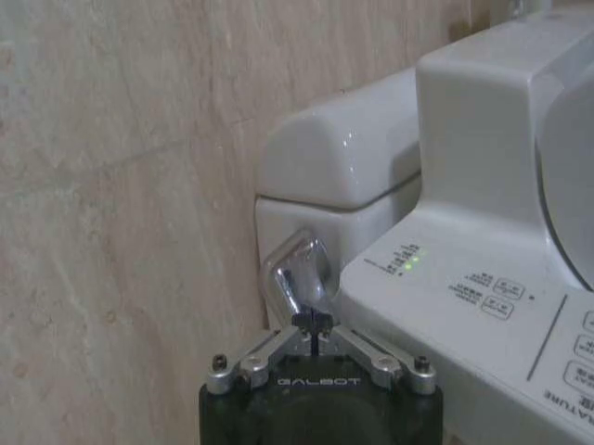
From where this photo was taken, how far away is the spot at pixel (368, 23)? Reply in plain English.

The camera depth at the spot at pixel (368, 23) is 495 millimeters.

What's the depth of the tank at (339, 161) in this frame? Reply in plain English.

The image puts the tank at (339, 161) at a depth of 285 millimeters.

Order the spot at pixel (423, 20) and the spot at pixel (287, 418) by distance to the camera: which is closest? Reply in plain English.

The spot at pixel (423, 20) and the spot at pixel (287, 418) differ in depth, and the closer of them is the spot at pixel (287, 418).

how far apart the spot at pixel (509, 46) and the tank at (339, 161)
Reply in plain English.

The Euclidean distance from the spot at pixel (509, 46) to the tank at (339, 161) measures 155 millimeters.

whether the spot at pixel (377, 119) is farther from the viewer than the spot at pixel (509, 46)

Yes.

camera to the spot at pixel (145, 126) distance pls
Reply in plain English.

Along the camera's viewing axis, the spot at pixel (145, 126) is 320 millimeters out.

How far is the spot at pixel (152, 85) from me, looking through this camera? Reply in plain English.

From where the picture was taken, the spot at pixel (152, 85) is about 320 millimeters away.

